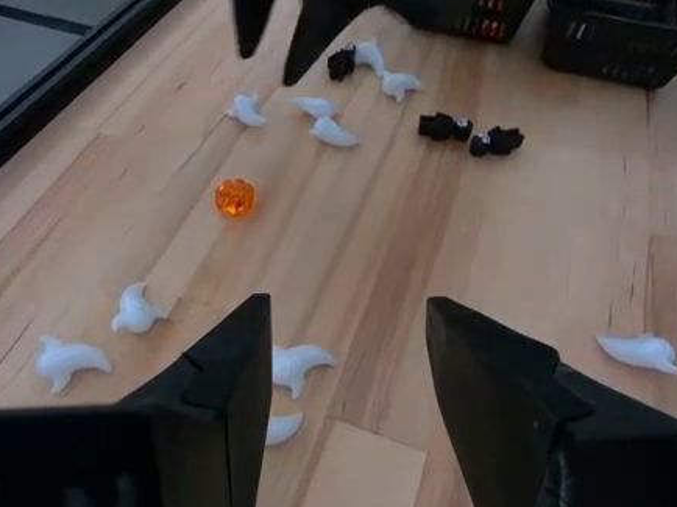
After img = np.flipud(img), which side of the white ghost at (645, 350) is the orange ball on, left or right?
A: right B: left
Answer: B
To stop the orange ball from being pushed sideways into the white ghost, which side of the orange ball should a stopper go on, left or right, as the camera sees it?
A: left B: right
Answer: B
